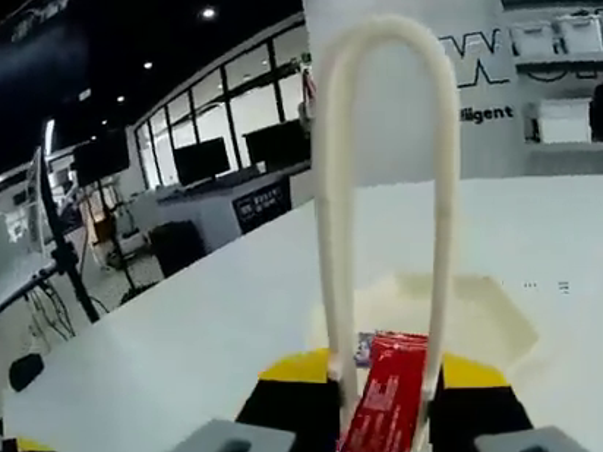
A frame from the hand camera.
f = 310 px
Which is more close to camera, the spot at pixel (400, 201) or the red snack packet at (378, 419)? The nearer one is the red snack packet at (378, 419).
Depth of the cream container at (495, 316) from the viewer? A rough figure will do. 24 centimetres.
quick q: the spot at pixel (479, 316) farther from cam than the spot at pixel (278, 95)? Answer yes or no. no
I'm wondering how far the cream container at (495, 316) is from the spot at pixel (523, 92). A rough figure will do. About 228 centimetres apart.
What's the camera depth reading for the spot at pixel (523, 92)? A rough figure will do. That's 168 centimetres.
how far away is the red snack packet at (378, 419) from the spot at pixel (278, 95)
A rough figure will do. It comes to 381 centimetres.
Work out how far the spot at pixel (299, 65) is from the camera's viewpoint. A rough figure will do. 321 centimetres.
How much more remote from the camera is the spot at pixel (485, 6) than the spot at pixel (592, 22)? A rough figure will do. The spot at pixel (485, 6) is farther by 77 centimetres.
